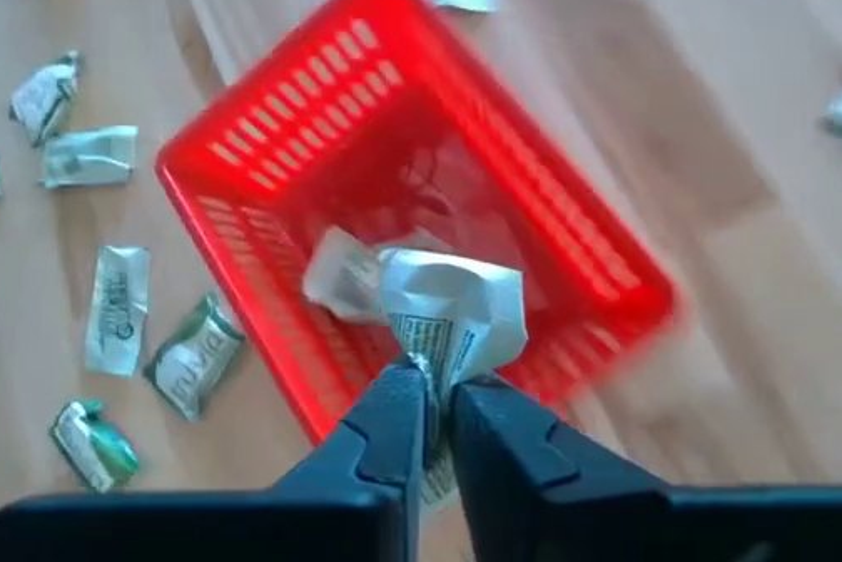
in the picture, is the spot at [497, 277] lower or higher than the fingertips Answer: Higher.
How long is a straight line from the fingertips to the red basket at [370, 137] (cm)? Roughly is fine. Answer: Approximately 15 cm.
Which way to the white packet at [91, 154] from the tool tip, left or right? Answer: Left.
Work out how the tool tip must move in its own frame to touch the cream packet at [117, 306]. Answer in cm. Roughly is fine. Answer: Left 14 cm / down 5 cm / forward 15 cm.
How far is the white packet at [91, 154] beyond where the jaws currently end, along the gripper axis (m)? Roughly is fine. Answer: Approximately 0.19 m.
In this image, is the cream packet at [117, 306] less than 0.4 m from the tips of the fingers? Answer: Yes.
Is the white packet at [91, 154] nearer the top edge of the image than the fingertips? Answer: Yes.
